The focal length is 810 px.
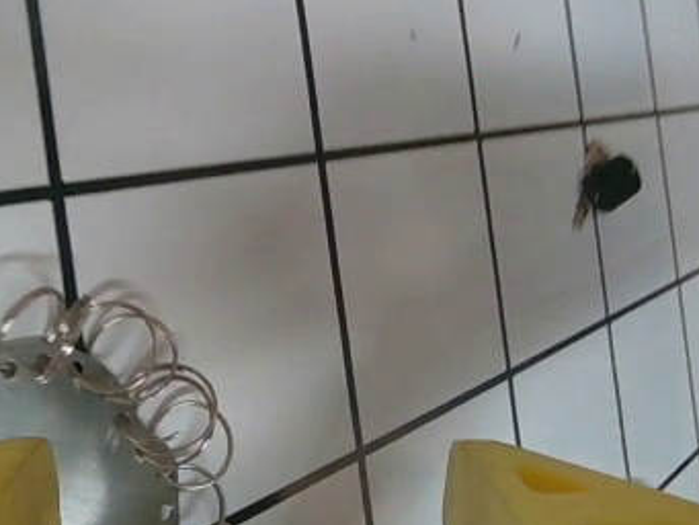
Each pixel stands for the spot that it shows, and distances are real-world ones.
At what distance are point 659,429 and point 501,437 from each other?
0.164 metres

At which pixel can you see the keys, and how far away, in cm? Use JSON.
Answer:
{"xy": [607, 181], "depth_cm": 42.1}

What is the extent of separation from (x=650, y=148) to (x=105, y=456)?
0.382m

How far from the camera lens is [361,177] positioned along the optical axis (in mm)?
285

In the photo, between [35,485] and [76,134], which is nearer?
[35,485]

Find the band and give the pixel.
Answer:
(101,505)

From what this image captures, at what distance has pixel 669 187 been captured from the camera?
50.3 cm

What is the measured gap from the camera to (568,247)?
402 mm

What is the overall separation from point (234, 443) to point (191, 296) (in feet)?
0.149

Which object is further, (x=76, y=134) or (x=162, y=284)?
(x=162, y=284)

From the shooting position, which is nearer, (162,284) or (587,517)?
(587,517)

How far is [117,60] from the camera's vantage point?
0.207 m

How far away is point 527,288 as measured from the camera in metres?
0.371

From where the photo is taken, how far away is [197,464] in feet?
0.747

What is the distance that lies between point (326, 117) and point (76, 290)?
4.34 inches

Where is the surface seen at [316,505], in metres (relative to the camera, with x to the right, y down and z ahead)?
(-0.011, 0.076, 0.265)

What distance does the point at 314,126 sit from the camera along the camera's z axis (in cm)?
26.7

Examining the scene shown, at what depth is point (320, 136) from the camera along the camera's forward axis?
269 millimetres

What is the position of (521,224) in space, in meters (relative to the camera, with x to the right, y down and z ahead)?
(0.074, -0.017, 0.369)
